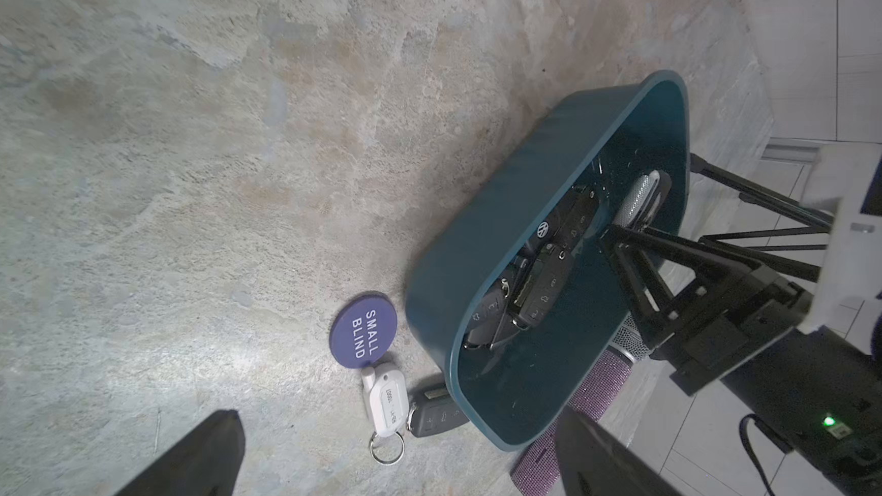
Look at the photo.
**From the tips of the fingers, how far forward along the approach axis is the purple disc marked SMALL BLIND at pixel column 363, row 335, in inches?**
I'd say 4.0 inches.

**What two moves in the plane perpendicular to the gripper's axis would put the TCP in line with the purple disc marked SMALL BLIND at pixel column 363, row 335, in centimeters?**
Move the gripper 2.4 centimeters left and 6.5 centimeters down.

